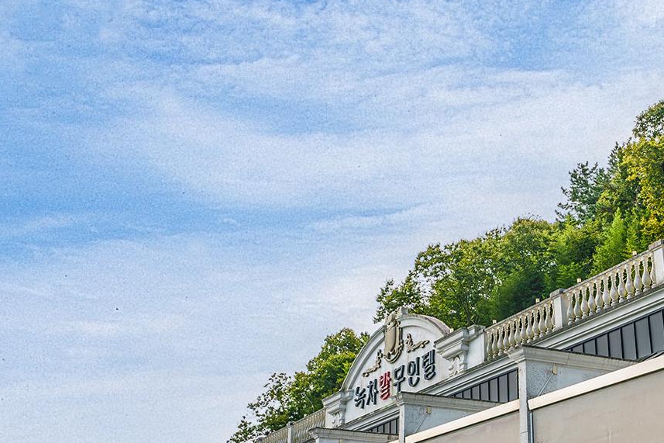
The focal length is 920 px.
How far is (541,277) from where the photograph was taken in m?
44.6

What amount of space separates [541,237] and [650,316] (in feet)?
89.7

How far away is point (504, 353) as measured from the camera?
24.0 meters

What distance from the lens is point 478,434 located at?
54.1 feet

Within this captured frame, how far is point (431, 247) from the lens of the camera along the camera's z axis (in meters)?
49.1

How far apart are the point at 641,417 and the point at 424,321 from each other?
17.4 m

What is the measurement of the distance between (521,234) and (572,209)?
934 centimetres

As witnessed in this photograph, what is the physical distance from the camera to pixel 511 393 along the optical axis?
23.1m

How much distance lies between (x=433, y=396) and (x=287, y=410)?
3444cm

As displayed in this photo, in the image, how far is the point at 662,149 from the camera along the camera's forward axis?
114 feet

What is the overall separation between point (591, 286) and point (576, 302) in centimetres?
64

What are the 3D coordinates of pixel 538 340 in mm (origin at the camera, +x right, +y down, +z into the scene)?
(5372, 3056, 23332)

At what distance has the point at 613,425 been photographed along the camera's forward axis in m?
13.1

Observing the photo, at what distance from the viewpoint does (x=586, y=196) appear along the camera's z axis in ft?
174

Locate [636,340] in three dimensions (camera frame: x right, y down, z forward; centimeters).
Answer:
(671, 261, 1960)

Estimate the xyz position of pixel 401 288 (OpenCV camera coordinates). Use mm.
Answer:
(3907, 3614, 49703)

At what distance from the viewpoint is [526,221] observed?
47.9 metres
